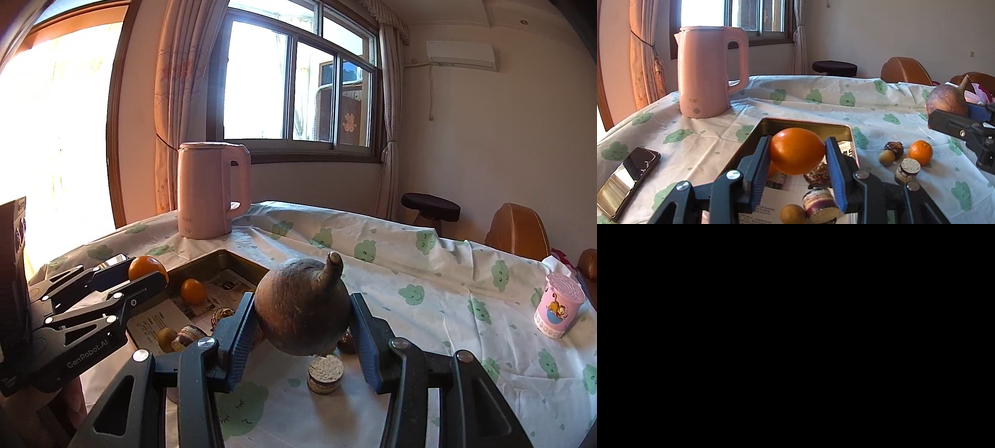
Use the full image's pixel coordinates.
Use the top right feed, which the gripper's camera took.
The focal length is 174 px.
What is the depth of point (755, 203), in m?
0.067
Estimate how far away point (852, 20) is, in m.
2.298
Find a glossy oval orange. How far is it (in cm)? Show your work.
Position in the image: (796, 151)
Opposite edges: (791, 127), (798, 175)
Size in pixels = sqrt((798 - 791)**2 + (175 - 127)**2) = 49 px
Physical size ~ 3.2 cm
Distance from the camera = focal length * physical size / size in pixels = 174 * 3.2 / 49 = 11.4 cm
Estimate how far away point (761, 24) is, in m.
1.779
